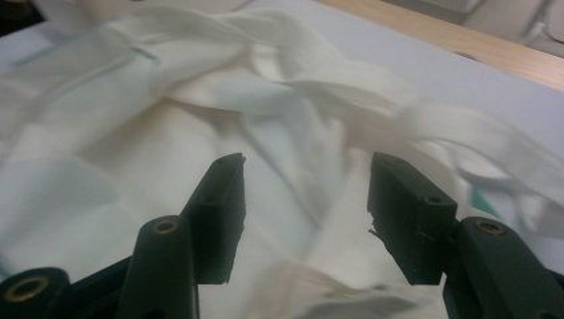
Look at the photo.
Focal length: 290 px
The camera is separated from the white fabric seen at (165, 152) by 0.269 metres.
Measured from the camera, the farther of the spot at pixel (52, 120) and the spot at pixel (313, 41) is the spot at pixel (313, 41).
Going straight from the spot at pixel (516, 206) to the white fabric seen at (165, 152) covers 0.296 metres.
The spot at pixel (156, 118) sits 0.281 metres from the camera.
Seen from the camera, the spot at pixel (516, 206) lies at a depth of 0.220 metres.
